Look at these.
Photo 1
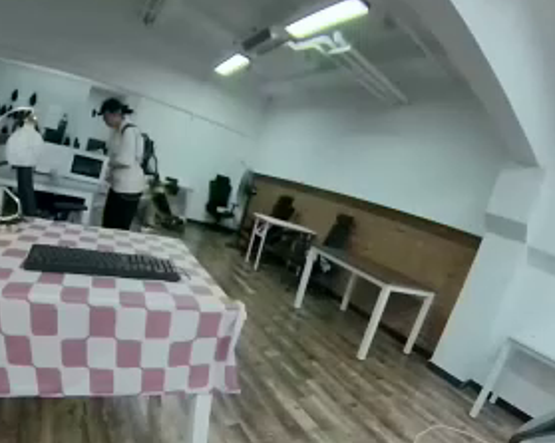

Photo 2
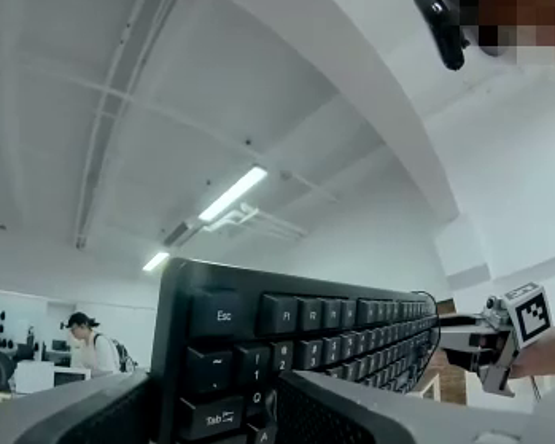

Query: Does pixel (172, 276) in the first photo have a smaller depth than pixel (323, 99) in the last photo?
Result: yes
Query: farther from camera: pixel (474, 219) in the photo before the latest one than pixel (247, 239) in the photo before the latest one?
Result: no
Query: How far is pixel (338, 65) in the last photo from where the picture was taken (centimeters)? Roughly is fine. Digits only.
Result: 95
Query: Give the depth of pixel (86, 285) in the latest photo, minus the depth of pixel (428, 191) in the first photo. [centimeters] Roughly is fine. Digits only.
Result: 130
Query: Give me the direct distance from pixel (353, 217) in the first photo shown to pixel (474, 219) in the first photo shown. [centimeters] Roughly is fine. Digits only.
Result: 185
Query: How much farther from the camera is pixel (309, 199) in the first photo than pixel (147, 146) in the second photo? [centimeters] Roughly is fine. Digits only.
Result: 254
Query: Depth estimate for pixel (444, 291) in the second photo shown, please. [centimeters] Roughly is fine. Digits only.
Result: 250
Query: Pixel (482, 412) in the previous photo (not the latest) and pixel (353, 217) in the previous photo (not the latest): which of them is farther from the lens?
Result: pixel (353, 217) in the previous photo (not the latest)
